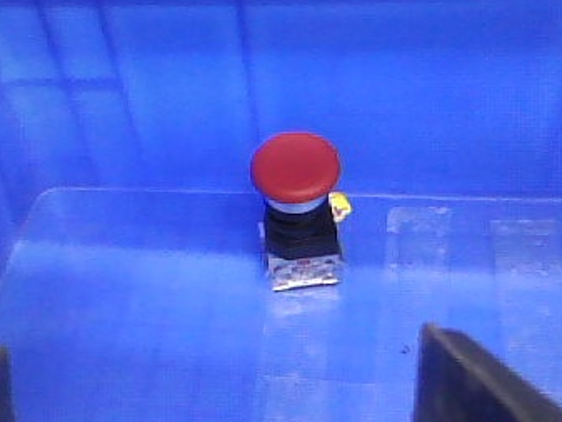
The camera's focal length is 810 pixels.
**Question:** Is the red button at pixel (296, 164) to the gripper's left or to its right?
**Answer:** I'd say right.

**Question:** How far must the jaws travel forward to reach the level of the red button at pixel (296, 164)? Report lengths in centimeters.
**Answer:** I'd say 22.1 cm.

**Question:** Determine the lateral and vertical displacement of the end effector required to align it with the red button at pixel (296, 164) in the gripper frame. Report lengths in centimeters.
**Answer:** It's 3.9 cm to the right and 4.4 cm down in the gripper's frame.

